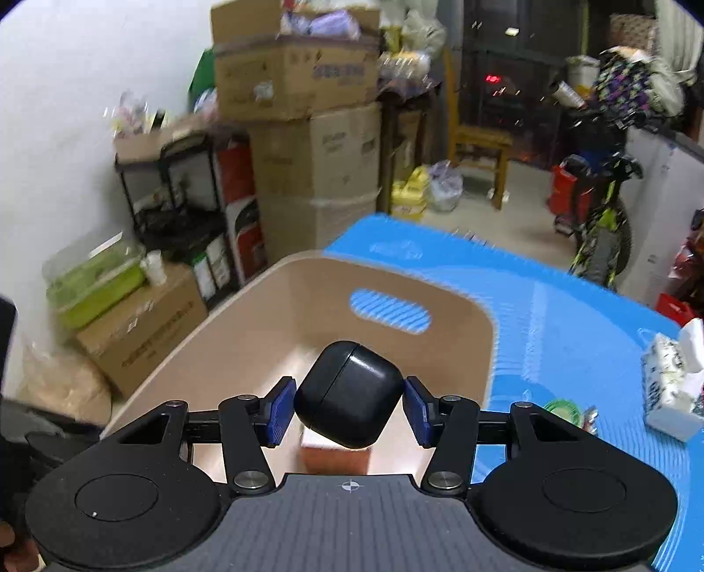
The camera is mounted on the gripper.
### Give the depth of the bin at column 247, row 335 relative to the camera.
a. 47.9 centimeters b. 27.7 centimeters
b

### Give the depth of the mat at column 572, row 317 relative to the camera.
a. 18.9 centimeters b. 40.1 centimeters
b

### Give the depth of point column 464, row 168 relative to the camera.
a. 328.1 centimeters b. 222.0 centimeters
b

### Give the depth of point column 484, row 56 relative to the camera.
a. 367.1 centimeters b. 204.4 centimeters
b

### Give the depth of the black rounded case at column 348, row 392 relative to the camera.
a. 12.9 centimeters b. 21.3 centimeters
a

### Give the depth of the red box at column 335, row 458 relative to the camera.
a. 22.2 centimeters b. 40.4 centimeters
a

